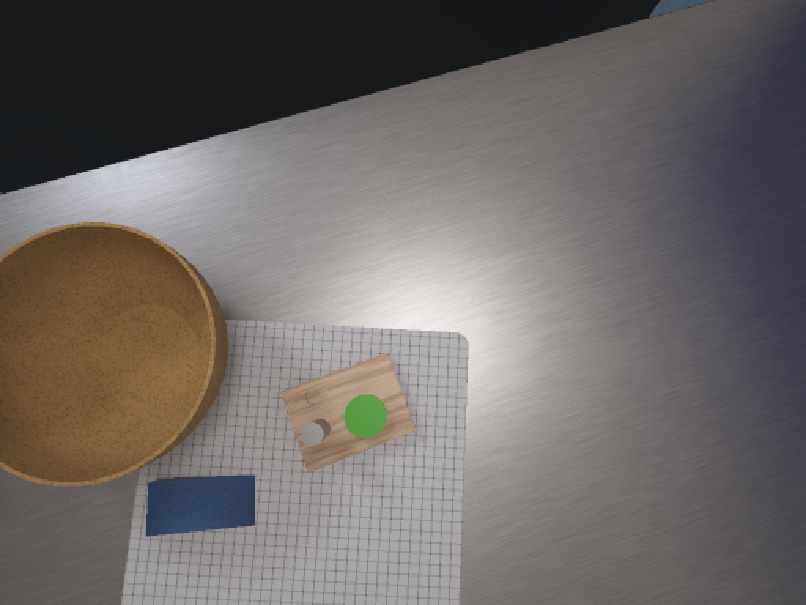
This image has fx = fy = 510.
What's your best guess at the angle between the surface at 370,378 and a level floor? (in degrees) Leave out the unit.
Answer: 0
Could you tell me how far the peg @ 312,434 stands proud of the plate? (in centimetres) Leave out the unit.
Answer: 4.8
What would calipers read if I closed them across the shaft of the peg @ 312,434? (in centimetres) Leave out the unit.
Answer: 1.9
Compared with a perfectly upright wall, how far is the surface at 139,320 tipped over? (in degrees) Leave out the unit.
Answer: 90
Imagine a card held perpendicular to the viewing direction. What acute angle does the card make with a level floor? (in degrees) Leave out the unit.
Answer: 9
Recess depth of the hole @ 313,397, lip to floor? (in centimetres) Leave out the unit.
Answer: 0.4
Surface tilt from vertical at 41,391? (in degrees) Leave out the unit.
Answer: 33
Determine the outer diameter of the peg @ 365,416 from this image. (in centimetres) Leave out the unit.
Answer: 3.9
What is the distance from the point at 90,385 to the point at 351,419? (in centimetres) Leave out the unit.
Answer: 24.9
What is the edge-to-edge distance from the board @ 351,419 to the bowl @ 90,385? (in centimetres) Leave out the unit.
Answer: 5.8
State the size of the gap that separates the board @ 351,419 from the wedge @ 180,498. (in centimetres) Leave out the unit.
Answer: 5.0
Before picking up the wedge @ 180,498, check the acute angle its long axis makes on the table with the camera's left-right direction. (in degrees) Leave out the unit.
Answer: 2
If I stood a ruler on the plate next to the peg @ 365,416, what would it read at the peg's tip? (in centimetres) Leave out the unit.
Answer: 1.0
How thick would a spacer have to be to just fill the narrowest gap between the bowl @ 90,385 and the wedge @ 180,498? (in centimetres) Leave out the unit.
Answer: 3.7
